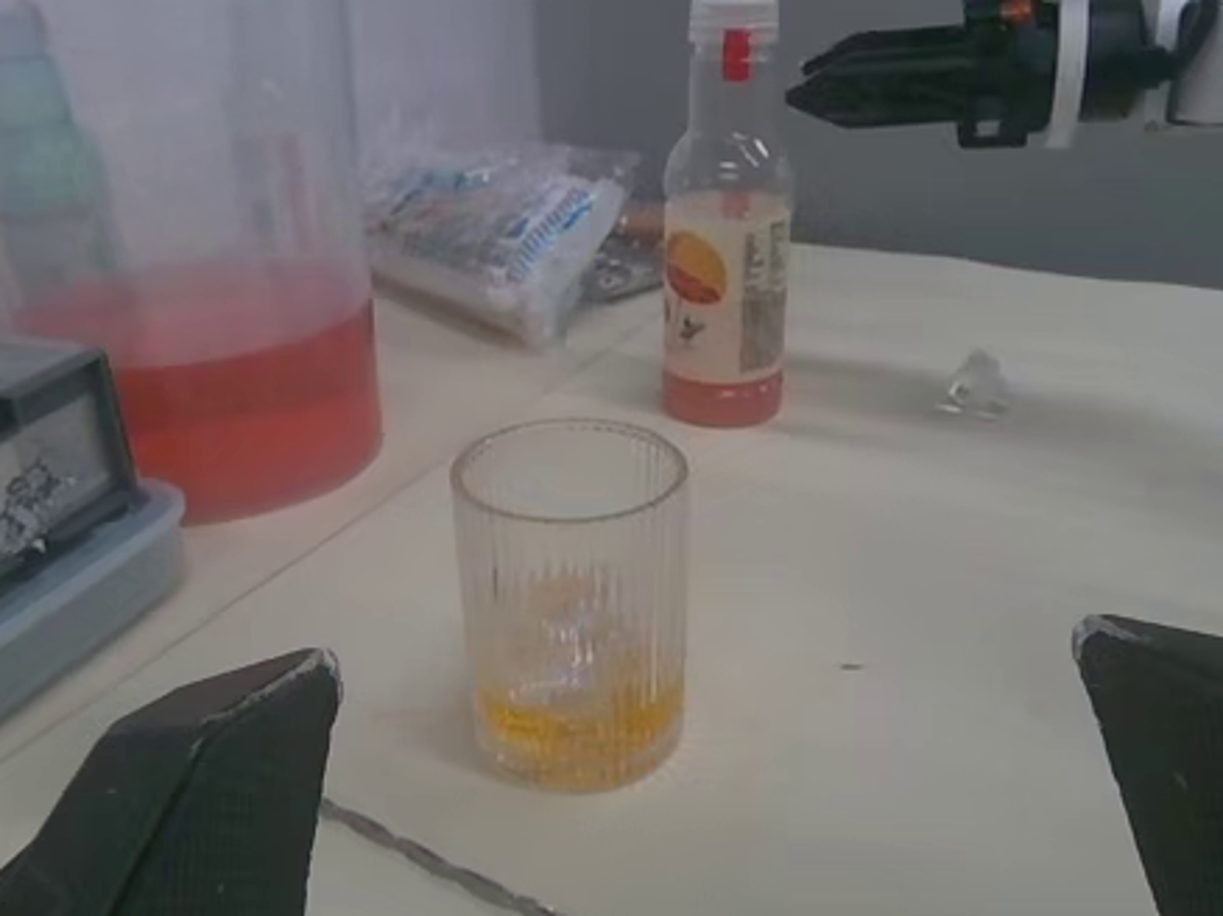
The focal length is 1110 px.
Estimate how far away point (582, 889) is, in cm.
29.7
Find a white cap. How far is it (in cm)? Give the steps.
Position in the image: (716, 12)
Edges: (691, 16), (777, 16)
Size in pixels = 777 - 691 = 86 px
True size ≈ 3.9 cm
Distance from the camera = focal length · true size / size in pixels = 1110 · 3.9 / 86 = 50.3 cm
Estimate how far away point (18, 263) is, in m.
0.42
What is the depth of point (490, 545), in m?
0.30
